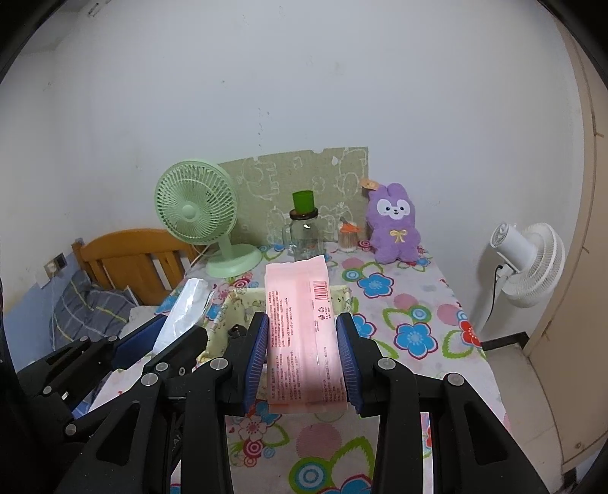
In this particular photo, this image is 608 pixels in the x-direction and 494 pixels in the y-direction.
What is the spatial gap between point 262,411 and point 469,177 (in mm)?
795

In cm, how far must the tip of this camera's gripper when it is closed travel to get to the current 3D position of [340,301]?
24.2

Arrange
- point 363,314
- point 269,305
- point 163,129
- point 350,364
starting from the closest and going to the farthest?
point 350,364, point 269,305, point 363,314, point 163,129

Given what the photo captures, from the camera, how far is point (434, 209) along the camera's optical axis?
0.629 meters

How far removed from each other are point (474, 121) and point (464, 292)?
0.630m

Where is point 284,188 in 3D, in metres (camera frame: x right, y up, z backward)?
(-0.050, 0.210, -0.661)

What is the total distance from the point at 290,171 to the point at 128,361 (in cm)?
61.9

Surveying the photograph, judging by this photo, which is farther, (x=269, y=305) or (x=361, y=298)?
(x=361, y=298)

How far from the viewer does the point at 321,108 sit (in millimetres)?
532

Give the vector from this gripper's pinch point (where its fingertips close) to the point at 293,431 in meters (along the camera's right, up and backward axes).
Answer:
(-0.012, -0.189, -0.119)

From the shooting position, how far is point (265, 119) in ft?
1.839

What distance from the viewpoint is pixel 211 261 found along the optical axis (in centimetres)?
66.0

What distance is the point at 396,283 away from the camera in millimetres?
495

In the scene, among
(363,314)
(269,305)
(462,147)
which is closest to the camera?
(269,305)

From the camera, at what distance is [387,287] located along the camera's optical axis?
488 mm

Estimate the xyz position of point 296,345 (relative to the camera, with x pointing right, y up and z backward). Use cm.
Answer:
(-0.3, -4.2, -11.2)

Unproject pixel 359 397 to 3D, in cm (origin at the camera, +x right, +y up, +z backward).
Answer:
(1.9, -4.5, -6.6)

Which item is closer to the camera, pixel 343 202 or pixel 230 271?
pixel 230 271

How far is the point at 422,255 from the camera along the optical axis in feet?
1.907

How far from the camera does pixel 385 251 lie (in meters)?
0.557

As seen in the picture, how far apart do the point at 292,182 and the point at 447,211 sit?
49.1 cm

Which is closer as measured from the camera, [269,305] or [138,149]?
[269,305]

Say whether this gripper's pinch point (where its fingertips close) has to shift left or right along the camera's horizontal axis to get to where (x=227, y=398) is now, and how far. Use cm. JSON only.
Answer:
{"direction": "left", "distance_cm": 2.5}

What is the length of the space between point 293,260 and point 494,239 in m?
0.629

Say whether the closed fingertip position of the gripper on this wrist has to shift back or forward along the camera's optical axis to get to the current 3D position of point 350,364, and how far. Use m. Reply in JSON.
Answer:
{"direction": "back", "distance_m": 0.048}

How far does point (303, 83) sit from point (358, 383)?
67.2cm

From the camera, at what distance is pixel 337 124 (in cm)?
55.1
